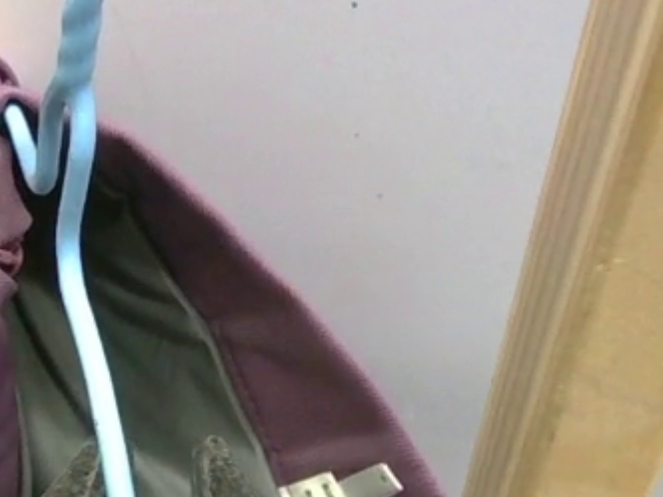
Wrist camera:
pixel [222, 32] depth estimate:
29.1 centimeters.
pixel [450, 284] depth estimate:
31.6 centimeters.
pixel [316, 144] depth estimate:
30.2 centimeters.
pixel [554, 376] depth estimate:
11.9 centimeters.
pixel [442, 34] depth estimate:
27.4 centimeters.
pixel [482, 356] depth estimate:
32.8 centimeters.
